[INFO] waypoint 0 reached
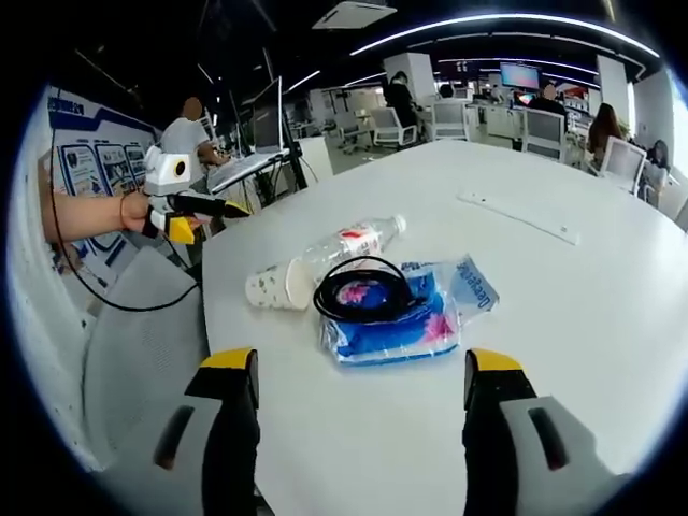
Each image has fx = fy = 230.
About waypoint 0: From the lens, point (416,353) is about 8.0 inches away.
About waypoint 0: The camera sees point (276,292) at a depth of 10.8 inches.
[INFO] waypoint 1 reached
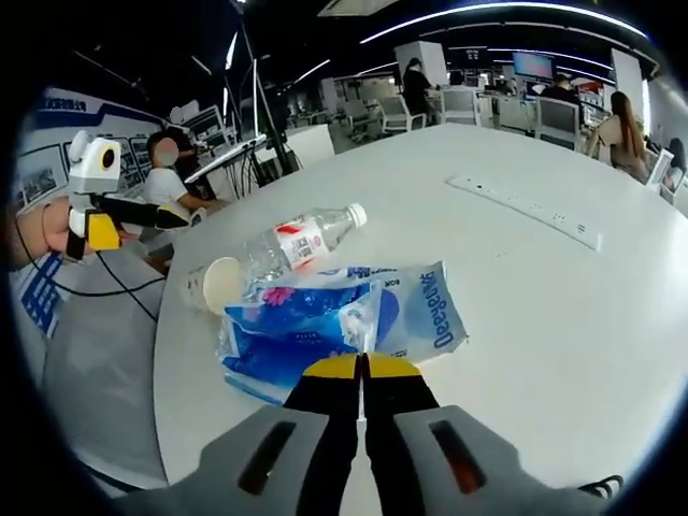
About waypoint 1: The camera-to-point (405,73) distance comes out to 99.6 inches.
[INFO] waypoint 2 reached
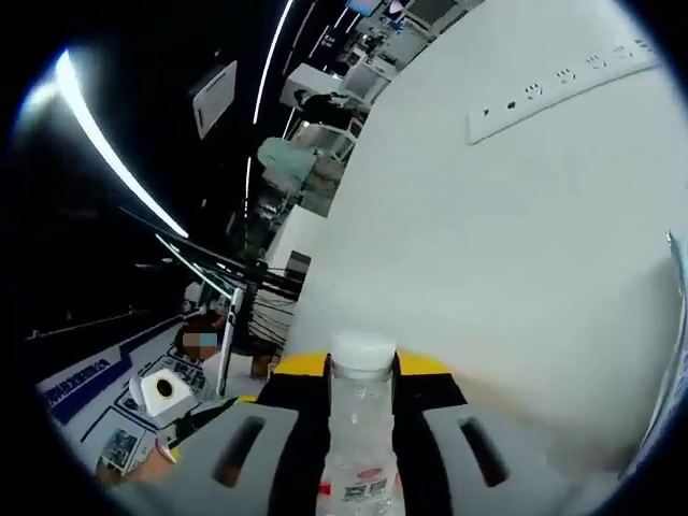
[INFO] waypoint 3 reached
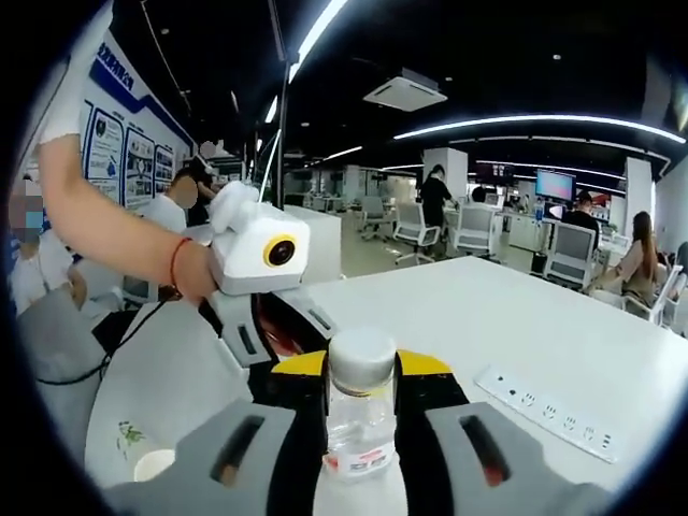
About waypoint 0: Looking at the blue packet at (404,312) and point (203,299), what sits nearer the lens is the blue packet at (404,312).
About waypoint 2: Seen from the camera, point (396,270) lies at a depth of 9.2 inches.
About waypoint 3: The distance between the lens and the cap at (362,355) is 3.6 inches.
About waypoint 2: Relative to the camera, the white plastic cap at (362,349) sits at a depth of 3.8 inches.
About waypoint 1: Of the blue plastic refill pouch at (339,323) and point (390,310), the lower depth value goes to the blue plastic refill pouch at (339,323).
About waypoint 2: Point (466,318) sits 5.4 inches from the camera.
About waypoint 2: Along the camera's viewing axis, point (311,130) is 176.3 inches out.
